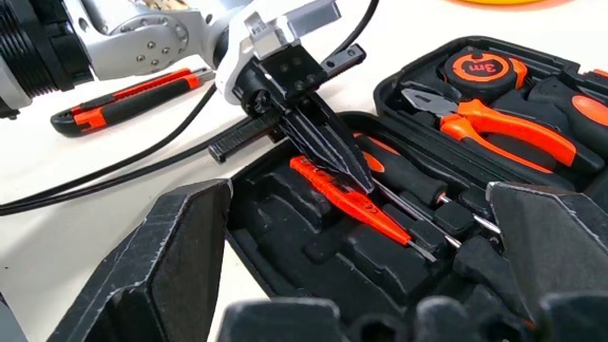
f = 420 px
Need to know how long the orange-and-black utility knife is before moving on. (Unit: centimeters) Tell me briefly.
14.5 cm.

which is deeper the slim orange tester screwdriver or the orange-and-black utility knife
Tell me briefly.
Probably the orange-and-black utility knife.

